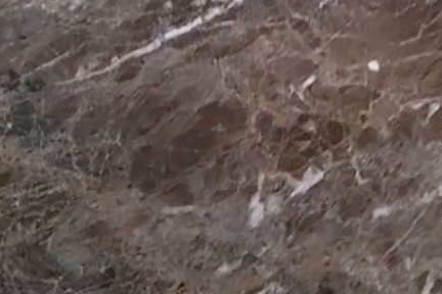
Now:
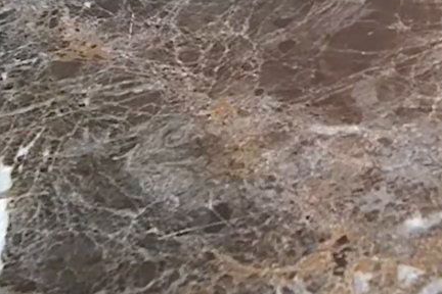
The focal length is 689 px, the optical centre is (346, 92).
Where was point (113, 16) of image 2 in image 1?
[28, 134]
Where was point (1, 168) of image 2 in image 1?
out of view
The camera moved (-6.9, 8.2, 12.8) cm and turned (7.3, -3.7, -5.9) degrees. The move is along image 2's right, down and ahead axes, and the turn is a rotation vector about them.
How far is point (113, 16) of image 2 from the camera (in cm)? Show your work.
In image 1: (28, 134)
Lens distortion: small, but non-square pixels can throw off triangulation
Depth ≈ 27.2 cm
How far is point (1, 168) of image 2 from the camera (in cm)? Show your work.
In image 1: out of view, so can't triangulate
Depth ≈ 23.2 cm
